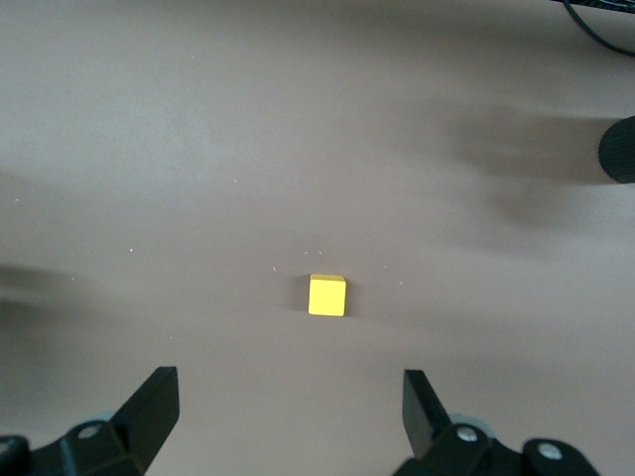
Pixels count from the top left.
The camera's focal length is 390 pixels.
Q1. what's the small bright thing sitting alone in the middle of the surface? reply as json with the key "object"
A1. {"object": "cube"}

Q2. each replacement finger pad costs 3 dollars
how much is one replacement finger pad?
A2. 3 dollars

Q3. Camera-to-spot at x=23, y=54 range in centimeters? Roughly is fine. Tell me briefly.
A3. 57 centimeters, roughly.

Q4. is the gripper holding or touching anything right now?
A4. no, nothing

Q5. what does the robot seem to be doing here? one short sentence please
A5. it looks like the gripper is open and getting ready to pick something up off the surface.

